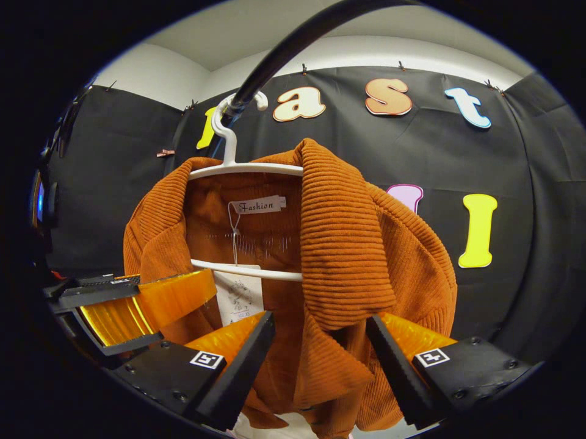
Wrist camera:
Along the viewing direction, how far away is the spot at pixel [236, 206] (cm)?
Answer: 18.2 centimeters
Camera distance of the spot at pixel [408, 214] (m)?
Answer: 0.121 meters
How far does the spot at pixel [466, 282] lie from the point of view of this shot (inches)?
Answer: 16.4 inches
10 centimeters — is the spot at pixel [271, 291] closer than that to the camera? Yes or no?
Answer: no
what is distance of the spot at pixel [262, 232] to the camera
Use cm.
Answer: 18.0 centimeters
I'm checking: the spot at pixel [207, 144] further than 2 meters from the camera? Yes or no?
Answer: no
